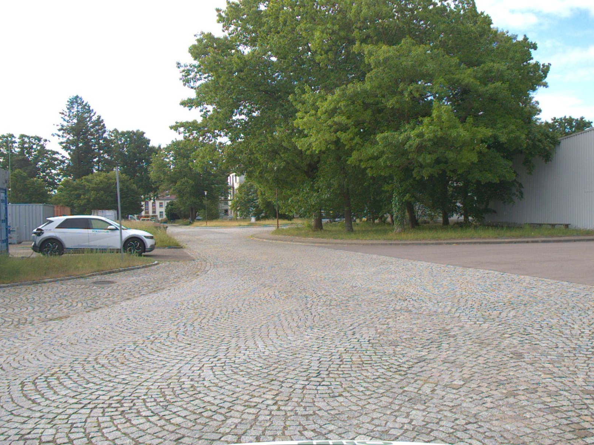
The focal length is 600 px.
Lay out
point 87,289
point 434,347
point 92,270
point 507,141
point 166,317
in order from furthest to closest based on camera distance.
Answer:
point 507,141 → point 92,270 → point 87,289 → point 166,317 → point 434,347

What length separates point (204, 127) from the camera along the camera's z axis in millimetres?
40617

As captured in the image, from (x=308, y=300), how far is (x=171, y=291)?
4.11 meters

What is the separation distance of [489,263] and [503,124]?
48.1 ft

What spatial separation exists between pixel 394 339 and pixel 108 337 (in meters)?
3.67

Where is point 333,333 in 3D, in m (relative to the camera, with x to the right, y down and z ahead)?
(0.46, 1.32, 7.50)

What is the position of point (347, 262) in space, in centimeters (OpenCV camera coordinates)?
(156, 119, 1856)

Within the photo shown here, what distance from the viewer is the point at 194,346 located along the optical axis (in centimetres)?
702

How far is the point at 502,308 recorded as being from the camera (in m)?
8.95

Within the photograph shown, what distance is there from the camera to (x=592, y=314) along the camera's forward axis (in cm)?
832

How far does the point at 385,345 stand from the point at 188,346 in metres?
2.28

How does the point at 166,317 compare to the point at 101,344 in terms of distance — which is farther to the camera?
the point at 166,317

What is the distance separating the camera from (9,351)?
7430mm

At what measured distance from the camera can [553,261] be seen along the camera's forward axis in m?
16.0

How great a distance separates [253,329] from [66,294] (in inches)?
285

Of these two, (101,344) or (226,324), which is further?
(226,324)

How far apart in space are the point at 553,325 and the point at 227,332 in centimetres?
419

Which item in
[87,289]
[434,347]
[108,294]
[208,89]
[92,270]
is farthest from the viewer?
[208,89]

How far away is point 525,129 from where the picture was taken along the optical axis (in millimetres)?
33390

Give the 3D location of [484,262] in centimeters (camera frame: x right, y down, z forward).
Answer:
(519, 105, 1646)

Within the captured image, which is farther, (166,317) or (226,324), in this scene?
(166,317)

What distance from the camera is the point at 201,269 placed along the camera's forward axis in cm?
1900

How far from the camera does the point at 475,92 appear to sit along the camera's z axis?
2760 centimetres
